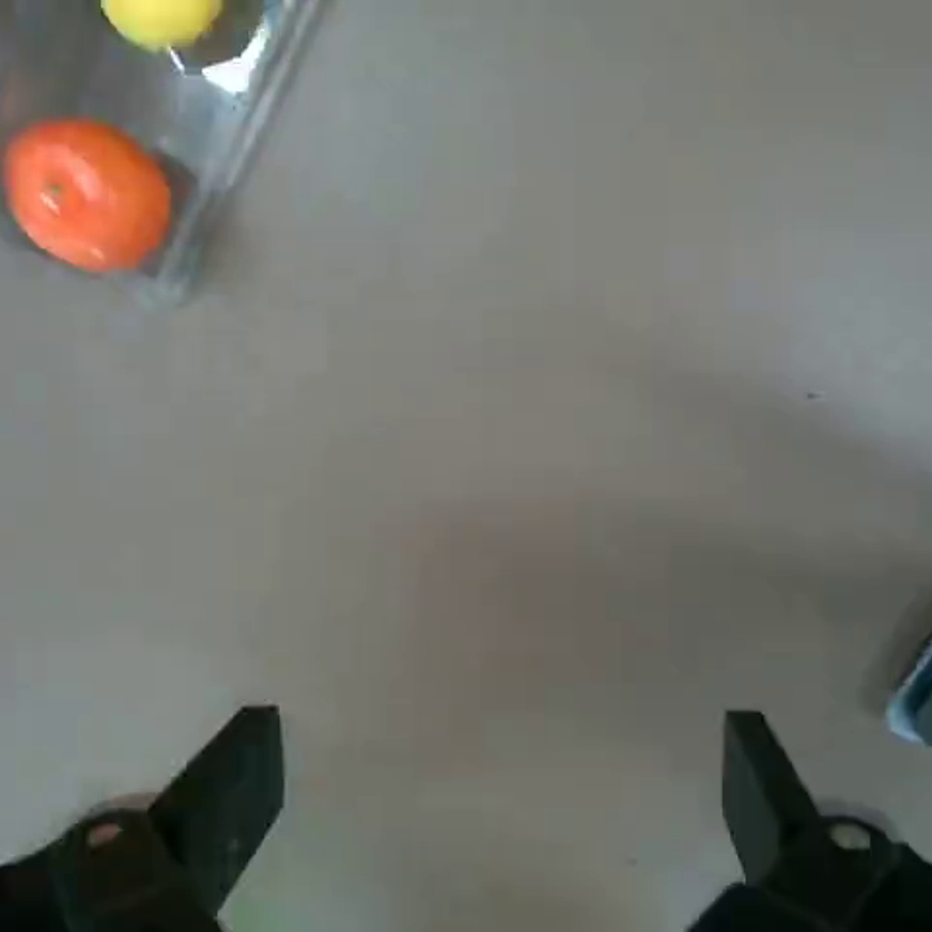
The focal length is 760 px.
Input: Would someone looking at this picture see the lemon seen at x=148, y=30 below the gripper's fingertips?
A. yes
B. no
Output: B
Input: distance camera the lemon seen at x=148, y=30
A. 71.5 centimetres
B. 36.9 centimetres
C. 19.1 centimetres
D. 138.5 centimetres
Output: B
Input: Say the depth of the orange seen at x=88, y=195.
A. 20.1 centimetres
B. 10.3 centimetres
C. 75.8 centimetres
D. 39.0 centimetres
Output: D
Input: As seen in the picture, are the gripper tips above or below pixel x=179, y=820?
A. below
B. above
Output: B
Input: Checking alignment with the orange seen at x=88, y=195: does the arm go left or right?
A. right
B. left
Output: B
